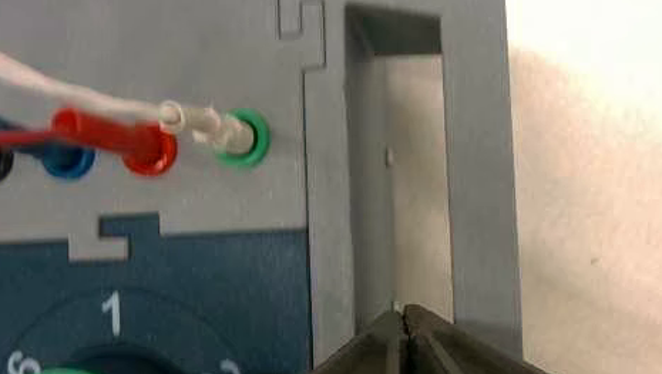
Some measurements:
Calculate the distance from pixel (59,118) to the grey handle seen at (479,137). (in millimeters) Use a full sentence.
Measured point to point, pixel (59,118) and the grey handle seen at (479,137) are 87 millimeters apart.
Depth reading at pixel (252,56)? (in millimeters) Tell me briefly.
The distance from the camera to pixel (252,56) is 148 millimeters.
What's the camera's distance to the grey handle seen at (479,137)? (in millimeters) Use a full sentence.
The range from the camera to the grey handle seen at (479,137) is 134 millimeters.
If I'm looking through this camera, how far away is pixel (104,175)? (in millimeters) Tell me briefly.
The range from the camera to pixel (104,175) is 154 millimeters.
Estimate depth: pixel (145,287). (in millimeters) Tell me briefly.
Judging by eye, pixel (145,287) is 149 millimeters from the camera.
